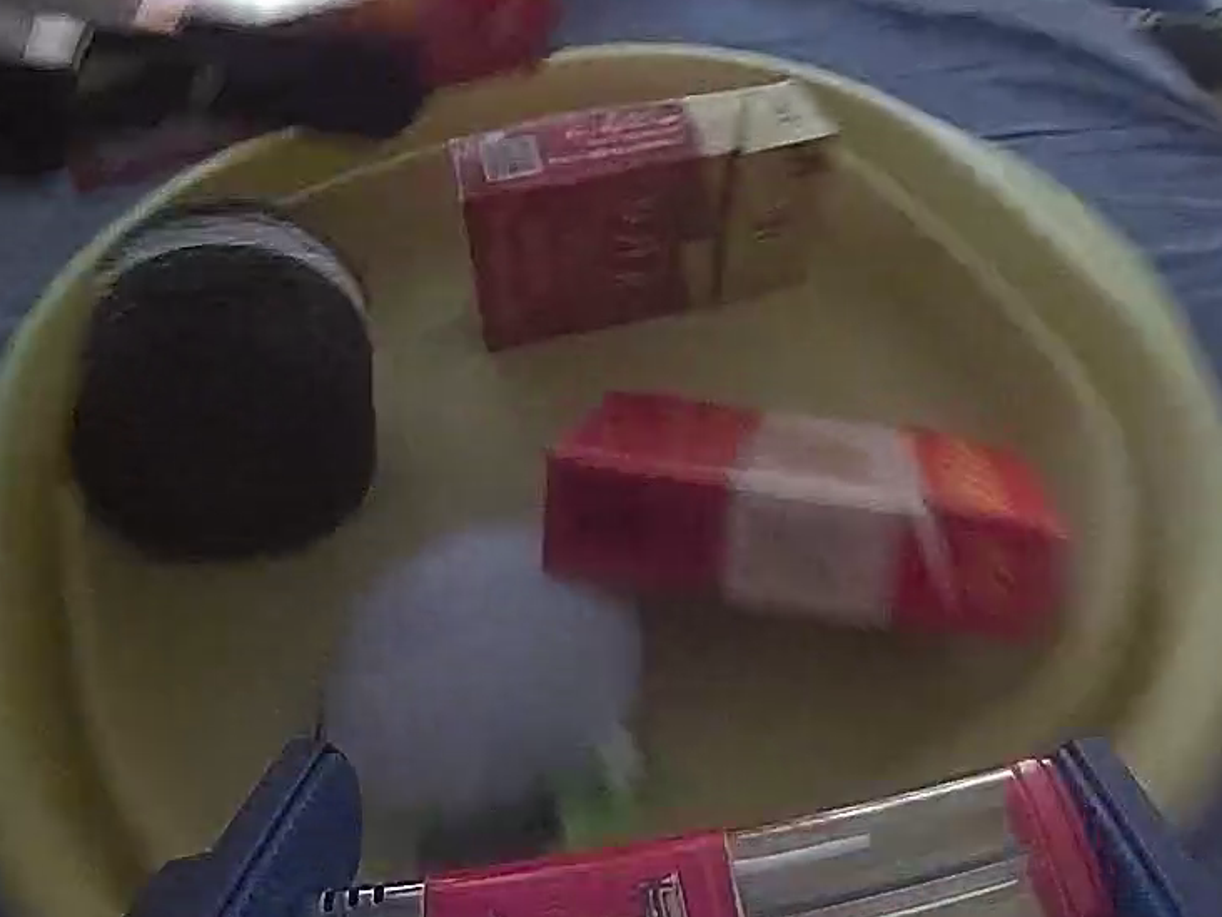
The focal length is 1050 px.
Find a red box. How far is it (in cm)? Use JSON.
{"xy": [853, 523], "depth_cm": 20.8}
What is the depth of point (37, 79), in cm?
12.3
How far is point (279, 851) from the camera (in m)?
0.087
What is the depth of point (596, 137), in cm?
26.3
